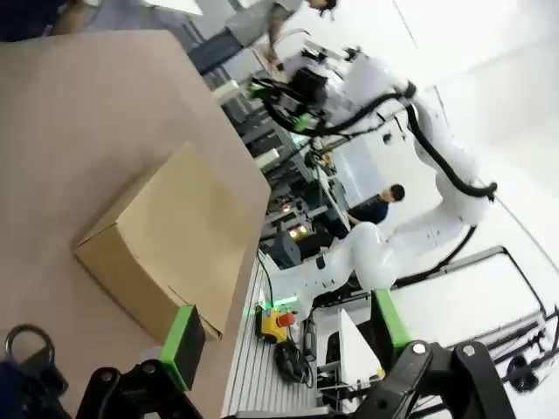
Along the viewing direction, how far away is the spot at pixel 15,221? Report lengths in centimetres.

23.7 centimetres

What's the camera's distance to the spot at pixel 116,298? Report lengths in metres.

0.327 metres

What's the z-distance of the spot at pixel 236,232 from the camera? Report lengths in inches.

19.9 inches

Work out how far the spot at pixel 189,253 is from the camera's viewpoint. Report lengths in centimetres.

36.7 centimetres

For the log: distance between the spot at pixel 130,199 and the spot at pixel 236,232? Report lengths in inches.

8.4 inches

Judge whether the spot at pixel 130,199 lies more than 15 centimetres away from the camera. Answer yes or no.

Yes

